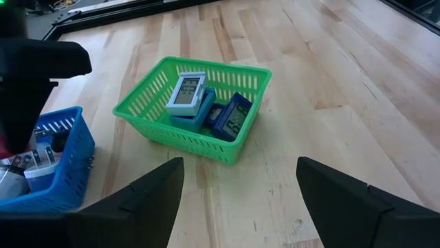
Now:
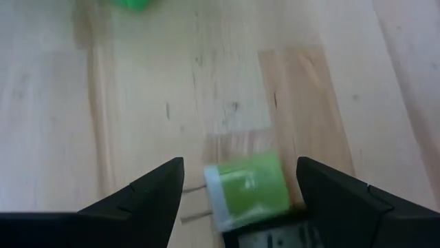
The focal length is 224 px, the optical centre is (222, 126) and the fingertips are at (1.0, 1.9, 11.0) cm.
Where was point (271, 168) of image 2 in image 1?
out of view
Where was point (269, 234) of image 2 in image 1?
out of view
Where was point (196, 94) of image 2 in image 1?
[272, 214]
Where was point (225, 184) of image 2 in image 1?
out of view
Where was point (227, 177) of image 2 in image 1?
out of view
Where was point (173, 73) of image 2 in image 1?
[256, 201]
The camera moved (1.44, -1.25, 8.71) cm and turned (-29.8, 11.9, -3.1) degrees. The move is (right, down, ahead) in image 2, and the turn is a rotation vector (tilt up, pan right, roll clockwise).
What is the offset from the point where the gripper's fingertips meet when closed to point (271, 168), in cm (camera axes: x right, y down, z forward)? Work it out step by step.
Match in image 1: out of view, so can't triangulate
Estimated depth ≈ 9.9 cm
Right of the camera = (x − centre x) × depth ÷ focal length = (271 − 222) × 9.9 ÷ 224 = 2.2 cm
Down from the camera = (y − centre y) × depth ÷ focal length = (168 − 126) × 9.9 ÷ 224 = 1.9 cm
From the fingertips = (right, down, depth) − fingertips = (2.2, 1.9, 9.9) − (1.0, 1.9, 11.0) = (1.2, 0.0, -1.1) cm
Is that point where the fingertips would close? yes
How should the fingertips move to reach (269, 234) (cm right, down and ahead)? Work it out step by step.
Match in image 1: out of view, so can't triangulate
Estimated depth ≈ 10.6 cm
Right of the camera = (x − centre x) × depth ÷ focal length = (269 − 222) × 10.6 ÷ 224 = 2.2 cm
Down from the camera = (y − centre y) × depth ÷ focal length = (234 − 126) × 10.6 ÷ 224 = 5.1 cm
From the fingertips = (right, down, depth) − fingertips = (2.2, 5.1, 10.6) − (1.0, 1.9, 11.0) = (1.2, 3.2, -0.4) cm
Is that point where the fingertips would close? no
